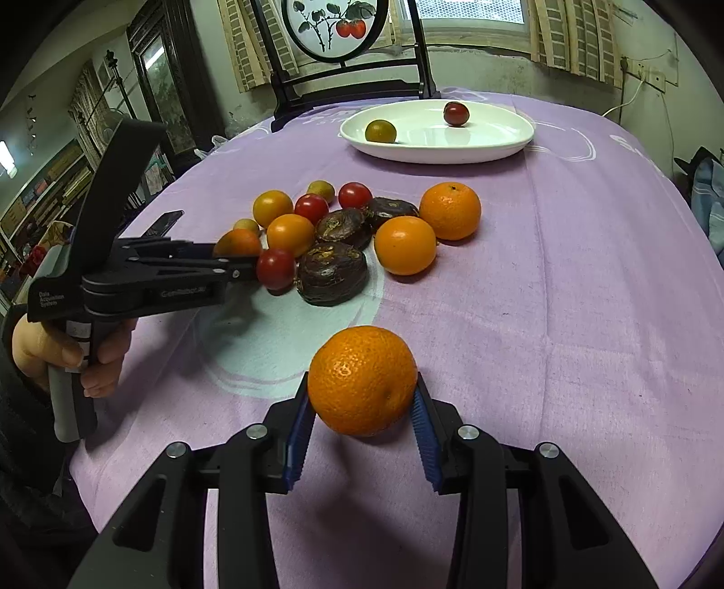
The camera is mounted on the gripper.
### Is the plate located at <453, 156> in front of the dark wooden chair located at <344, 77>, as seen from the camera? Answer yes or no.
Yes.

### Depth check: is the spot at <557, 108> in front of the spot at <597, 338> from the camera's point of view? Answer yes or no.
No.

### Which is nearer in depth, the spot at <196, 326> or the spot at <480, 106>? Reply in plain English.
Of the spot at <480, 106> and the spot at <196, 326>, the one nearer the lens is the spot at <196, 326>.

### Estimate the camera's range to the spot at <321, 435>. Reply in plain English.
The spot at <321, 435> has a depth from the camera of 12.8 centimetres.

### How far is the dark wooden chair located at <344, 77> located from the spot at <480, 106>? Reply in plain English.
The segment joining the dark wooden chair located at <344, 77> and the spot at <480, 106> has a length of 96.3 centimetres.

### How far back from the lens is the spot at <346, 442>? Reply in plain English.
The depth of the spot at <346, 442> is 12.4 centimetres.

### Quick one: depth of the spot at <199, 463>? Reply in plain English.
The spot at <199, 463> sits 6.4 centimetres from the camera.

